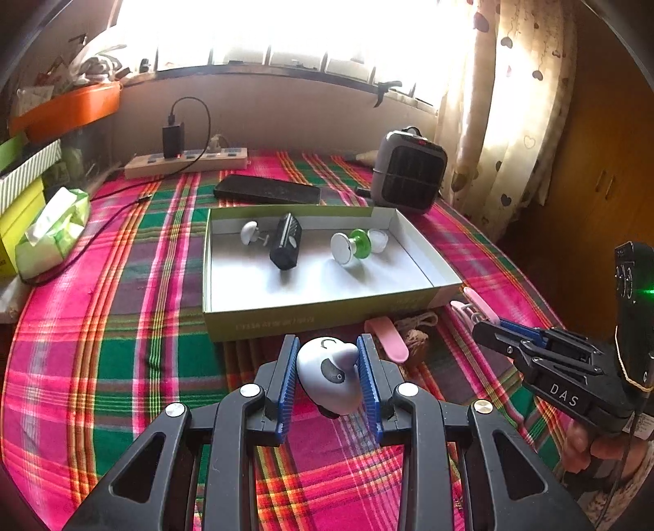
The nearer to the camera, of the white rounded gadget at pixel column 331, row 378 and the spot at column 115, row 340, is the white rounded gadget at pixel column 331, row 378.
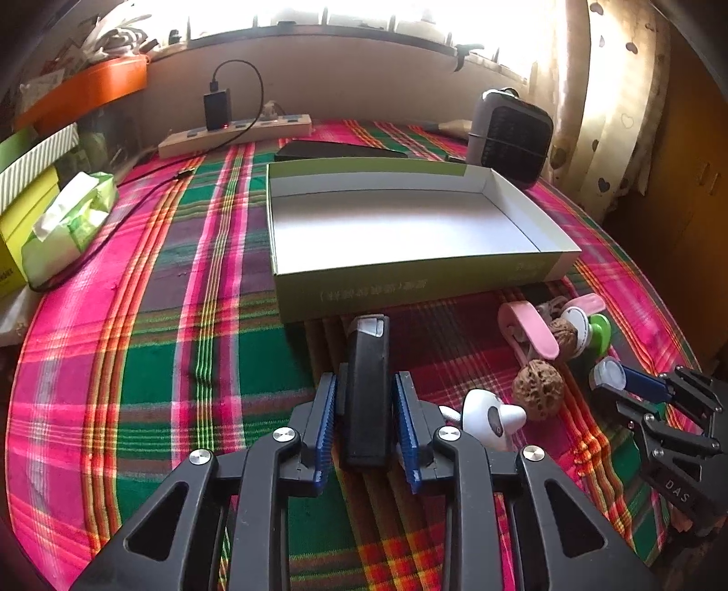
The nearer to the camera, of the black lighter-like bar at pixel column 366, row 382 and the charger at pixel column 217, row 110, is the black lighter-like bar.
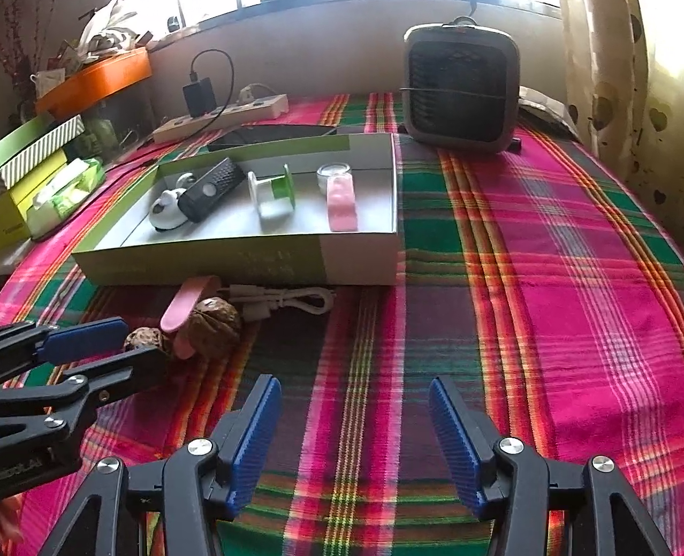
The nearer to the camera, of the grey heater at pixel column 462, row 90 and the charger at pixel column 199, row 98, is the grey heater.
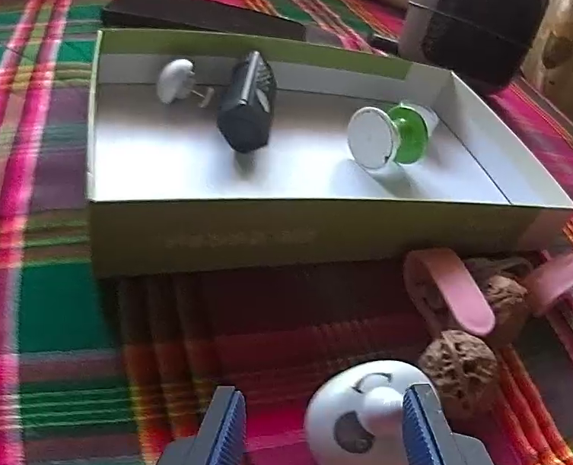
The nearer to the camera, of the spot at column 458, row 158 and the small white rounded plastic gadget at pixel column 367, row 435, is the small white rounded plastic gadget at pixel column 367, row 435.
